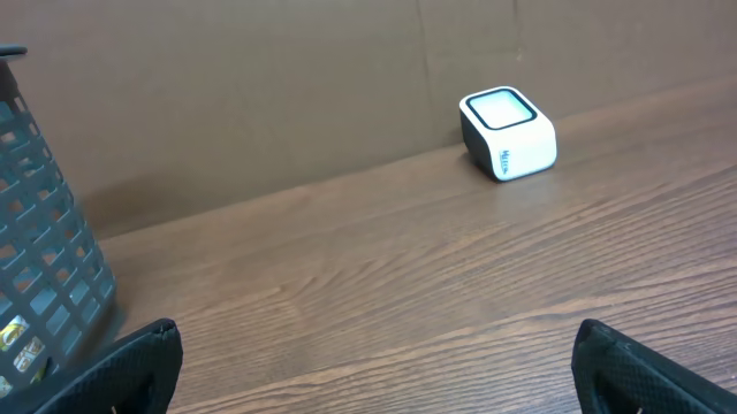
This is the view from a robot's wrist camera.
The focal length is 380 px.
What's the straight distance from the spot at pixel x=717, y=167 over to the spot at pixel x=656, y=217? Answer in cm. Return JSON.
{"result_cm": 12.9}
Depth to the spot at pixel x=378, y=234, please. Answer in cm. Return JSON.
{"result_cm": 45.1}
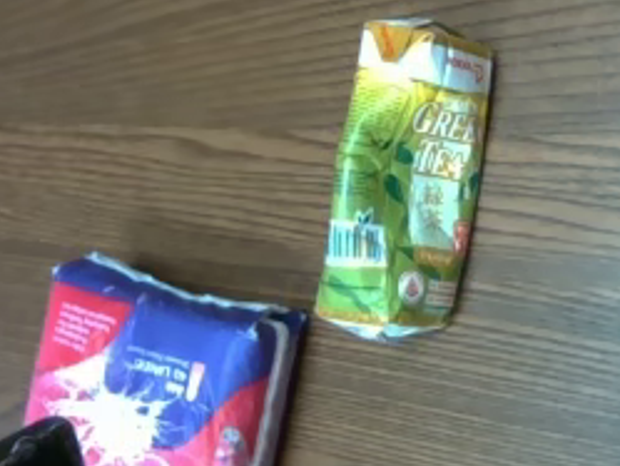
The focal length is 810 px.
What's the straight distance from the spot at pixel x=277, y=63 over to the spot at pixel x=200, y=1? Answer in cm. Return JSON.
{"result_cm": 7.1}
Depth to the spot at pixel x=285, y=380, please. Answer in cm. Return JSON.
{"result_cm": 40.8}
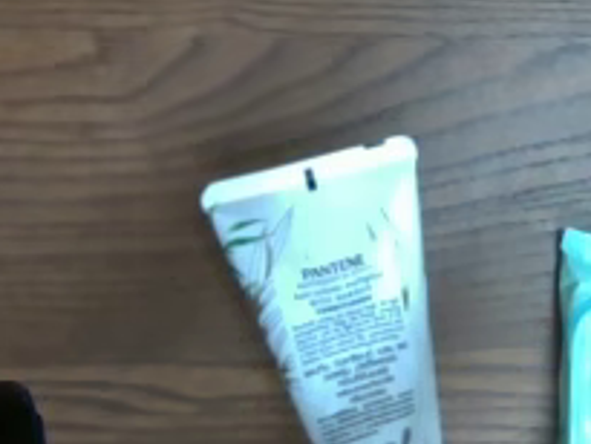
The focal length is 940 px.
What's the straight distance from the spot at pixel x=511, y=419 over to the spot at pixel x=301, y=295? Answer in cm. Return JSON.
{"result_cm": 9.7}
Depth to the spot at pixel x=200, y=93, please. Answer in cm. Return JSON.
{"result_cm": 36.9}
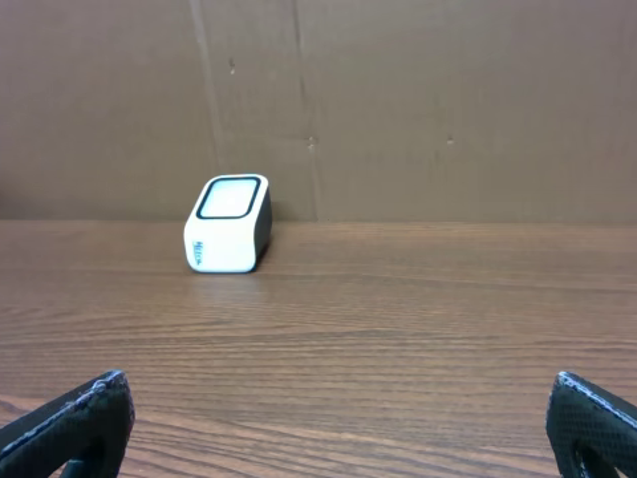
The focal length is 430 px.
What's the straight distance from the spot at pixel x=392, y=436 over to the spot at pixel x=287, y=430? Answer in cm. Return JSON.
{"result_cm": 7.6}
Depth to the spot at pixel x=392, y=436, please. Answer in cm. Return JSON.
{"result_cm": 30.1}
